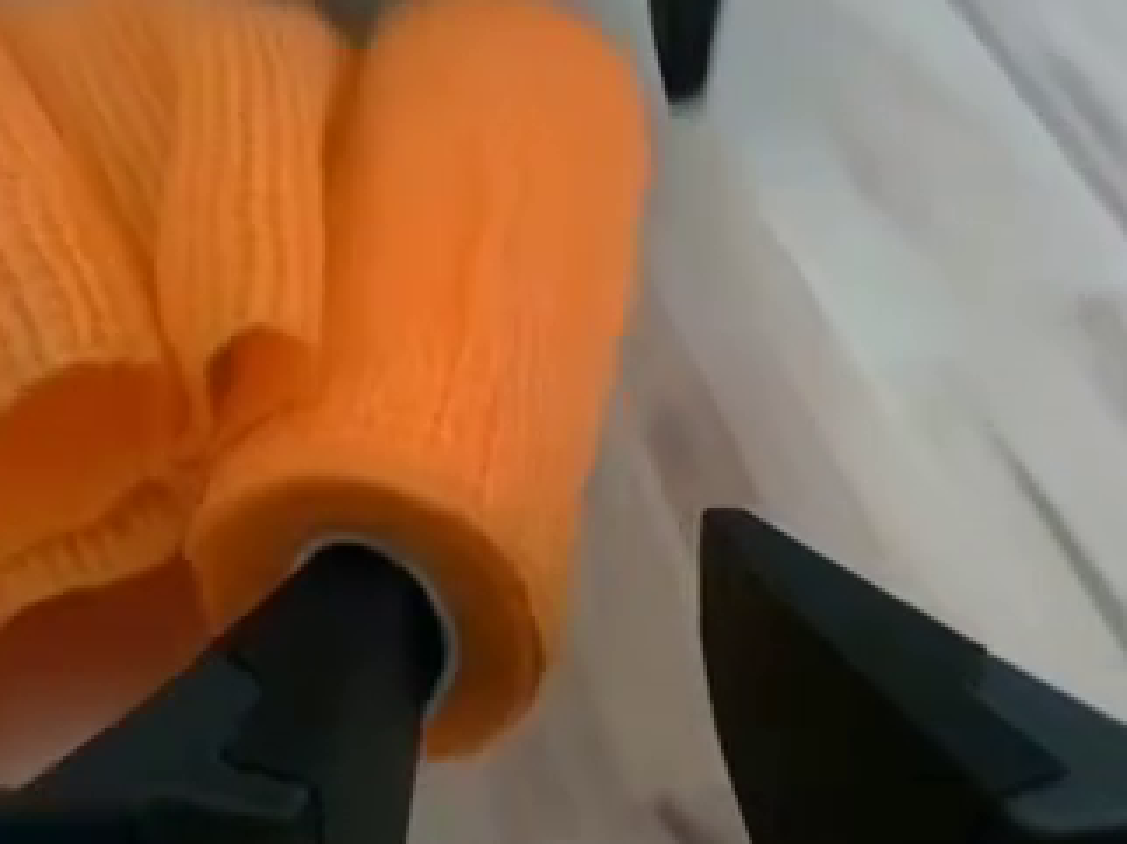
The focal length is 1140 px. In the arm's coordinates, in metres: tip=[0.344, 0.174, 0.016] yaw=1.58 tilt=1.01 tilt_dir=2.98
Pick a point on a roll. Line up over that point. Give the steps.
Roll: pixel (456, 246)
Spot straight below the gripper: (485, 657)
Gap right in the picture ~ -0.015 m
Gap up in the picture ~ 0.022 m
Picture right, in the arm's axes = (cos(yaw), sin(yaw)) = (cos(1.58), sin(1.58)) = (-0.009, 1.000)
Picture up, in the arm's axes = (-sin(yaw), cos(yaw)) = (-1.000, -0.009)
Move = gap right * picture right + gap up * picture up = -0.015 * (-0.009, 1.000) + 0.022 * (-1.000, -0.009) = (-0.022, -0.015) m
Goal = tip + move = (0.344, 0.174) + (-0.022, -0.015) = (0.322, 0.159) m
Distance to move = sqrt((-0.022)**2 + (-0.015)**2) = 0.027 m
Already lined up (within 0.02 m)? 0.027 >= 0.02, so no
